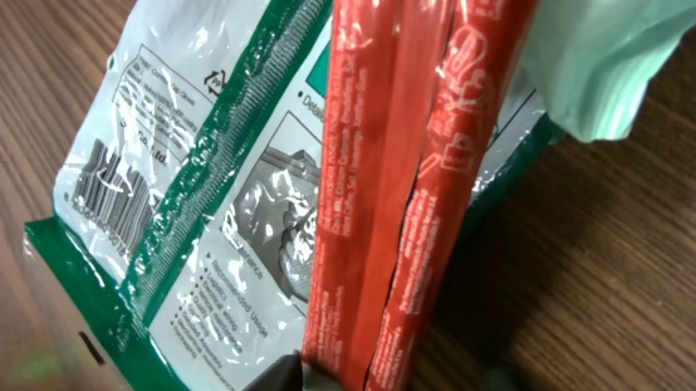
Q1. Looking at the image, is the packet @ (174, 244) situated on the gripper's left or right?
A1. left

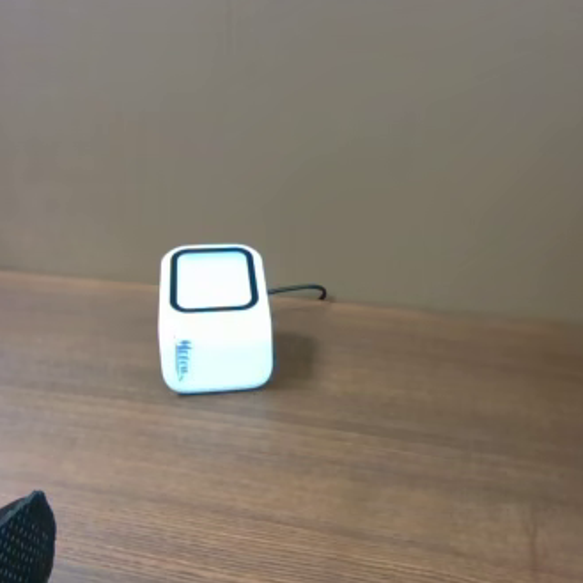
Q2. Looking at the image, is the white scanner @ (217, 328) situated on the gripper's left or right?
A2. left

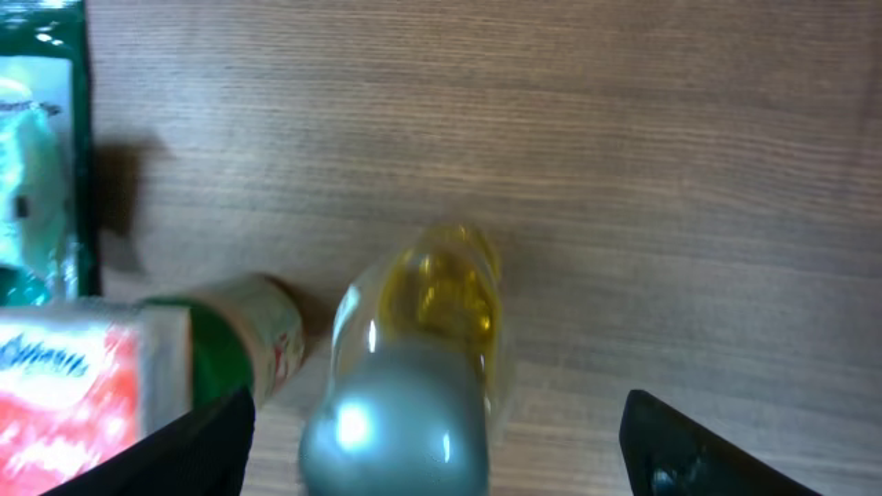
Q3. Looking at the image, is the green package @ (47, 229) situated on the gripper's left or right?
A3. left

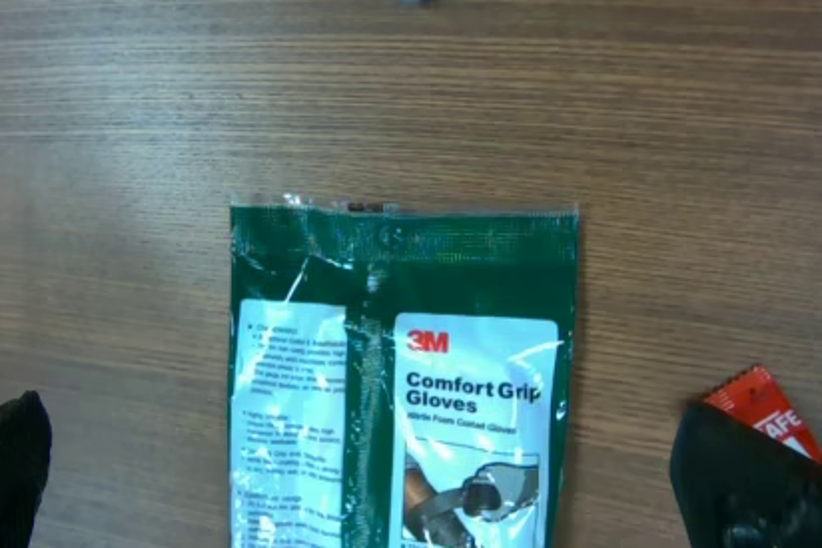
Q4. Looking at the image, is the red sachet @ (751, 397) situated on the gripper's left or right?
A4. right

